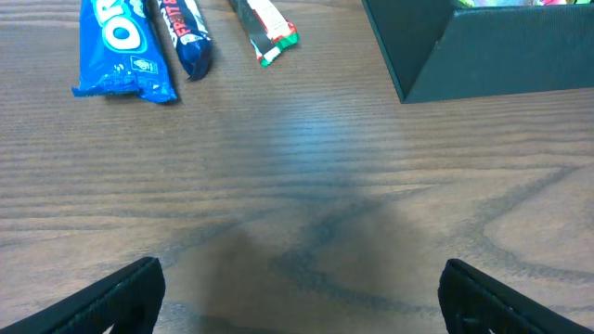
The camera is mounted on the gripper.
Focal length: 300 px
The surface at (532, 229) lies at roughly 7.4 in from the camera.
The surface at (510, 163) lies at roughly 8.3 in from the camera.
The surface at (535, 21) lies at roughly 6.3 in from the camera.
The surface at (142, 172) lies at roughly 7.6 in from the camera.
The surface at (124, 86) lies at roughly 7.7 in from the camera.
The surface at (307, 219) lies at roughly 7.3 in from the camera.
